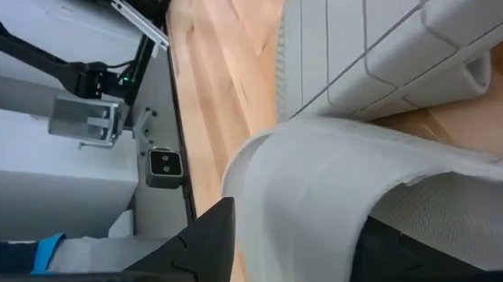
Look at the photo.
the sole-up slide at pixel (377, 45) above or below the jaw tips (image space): above
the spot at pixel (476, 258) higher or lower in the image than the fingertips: lower
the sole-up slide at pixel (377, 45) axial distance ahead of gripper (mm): 29
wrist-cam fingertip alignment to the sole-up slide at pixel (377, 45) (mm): right by 37; up by 58
